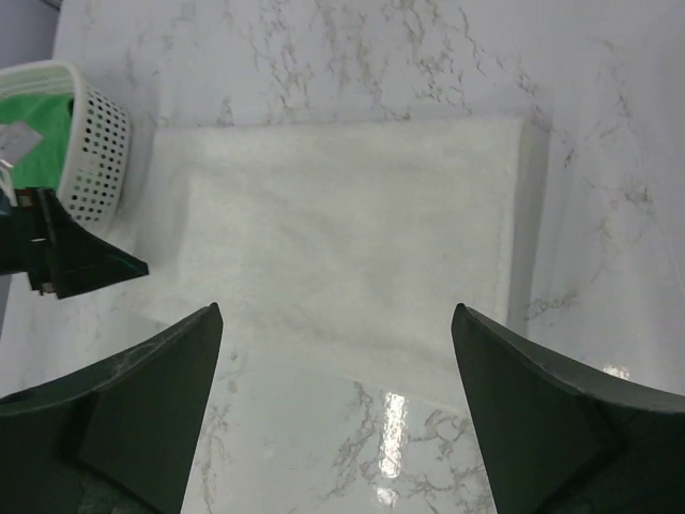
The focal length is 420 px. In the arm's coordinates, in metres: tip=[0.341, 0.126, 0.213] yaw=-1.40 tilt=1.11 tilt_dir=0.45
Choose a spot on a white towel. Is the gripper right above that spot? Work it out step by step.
White towel: pixel (338, 241)
Going straight down, the gripper lands at: (464, 322)
Error right in the image ≈ -0.108 m
Error up in the image ≈ 0.075 m
Image right, in the arm's axes = (cos(yaw), sin(yaw)) = (cos(-1.40), sin(-1.40)) = (0.170, -0.985)
Image up, in the arm's axes = (-sin(yaw), cos(yaw)) = (0.985, 0.170)
Move = error right × image right + error up × image up = -0.108 × (0.170, -0.985) + 0.075 × (0.985, 0.170) = (0.056, 0.119) m
New position = tip + move = (0.341, 0.126) + (0.056, 0.119) = (0.397, 0.245) m
Distance to move = √(0.056² + 0.119²) = 0.132 m
Lined up (within 0.02 m)? 0.132 ≥ 0.02, so no
